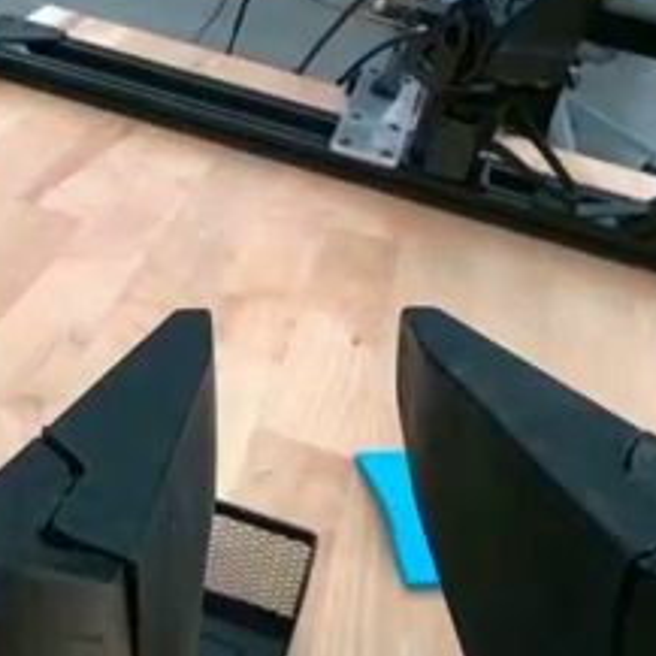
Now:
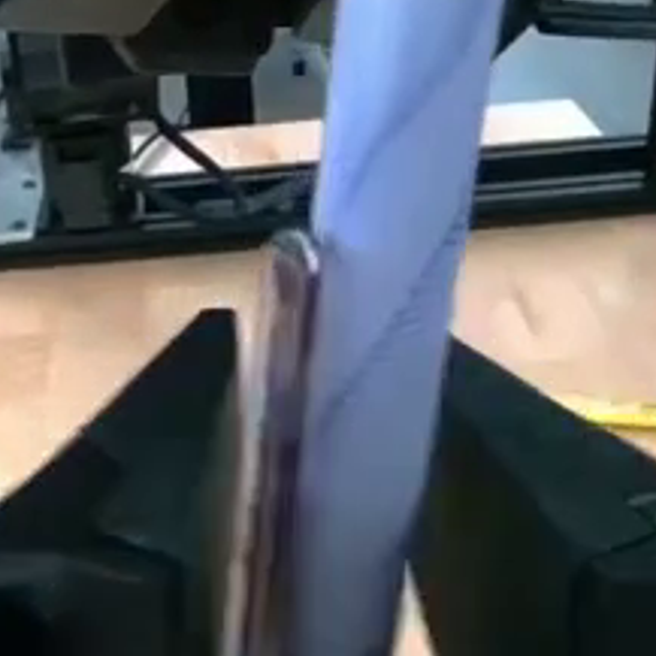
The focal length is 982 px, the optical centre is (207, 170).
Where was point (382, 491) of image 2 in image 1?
moved
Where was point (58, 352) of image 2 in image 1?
[403, 259]
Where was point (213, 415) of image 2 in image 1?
on the gripper
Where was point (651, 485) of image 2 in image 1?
on the gripper
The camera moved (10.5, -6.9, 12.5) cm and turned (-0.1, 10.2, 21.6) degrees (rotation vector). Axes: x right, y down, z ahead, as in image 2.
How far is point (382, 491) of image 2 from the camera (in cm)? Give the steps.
Same point in image 1: it moved, so can't triangulate
Estimated depth ≈ 6.6 cm
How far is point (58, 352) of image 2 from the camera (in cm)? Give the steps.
Same point in image 1: (403, 259)
Lens distortion: small
With the camera's turn undone = (403, 259) rotated by (0.1, -10.2, -21.6) degrees = (248, 211)
Shift in x = 248 - 58 = 190 px
Pixels from centre = 248 - 207 = 41 px
Depth = (focal length × move right - pixels from centre × move ahead) / shift = (982 × 10.5 - 41 × 12.5) / 190 = (10311 - 512.5) / 190 = 9798.5 / 190 = 51.6 cm
